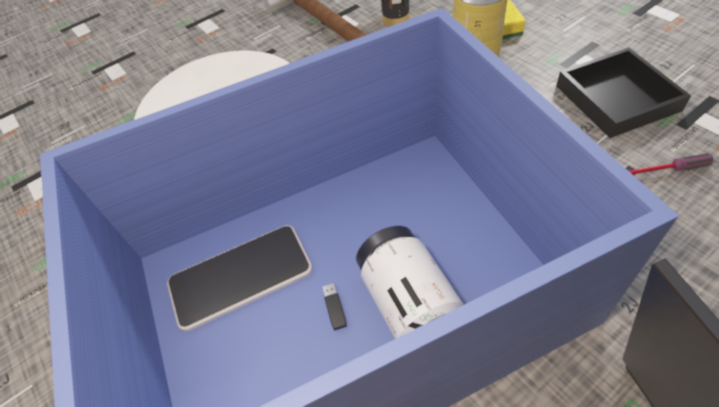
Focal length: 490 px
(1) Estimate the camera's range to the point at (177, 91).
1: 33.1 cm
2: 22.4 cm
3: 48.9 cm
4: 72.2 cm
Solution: 4: 72.2 cm
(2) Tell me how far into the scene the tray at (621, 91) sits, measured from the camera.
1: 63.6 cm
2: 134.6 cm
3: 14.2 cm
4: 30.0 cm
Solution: 1: 63.6 cm
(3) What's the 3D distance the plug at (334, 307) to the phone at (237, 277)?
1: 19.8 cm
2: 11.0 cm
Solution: 2: 11.0 cm
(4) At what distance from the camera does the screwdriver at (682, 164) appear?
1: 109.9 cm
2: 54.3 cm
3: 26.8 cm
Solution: 2: 54.3 cm
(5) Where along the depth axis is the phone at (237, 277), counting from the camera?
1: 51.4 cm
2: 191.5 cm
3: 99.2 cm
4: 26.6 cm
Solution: 1: 51.4 cm
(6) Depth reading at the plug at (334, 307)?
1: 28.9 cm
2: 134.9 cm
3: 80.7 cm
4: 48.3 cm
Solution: 4: 48.3 cm
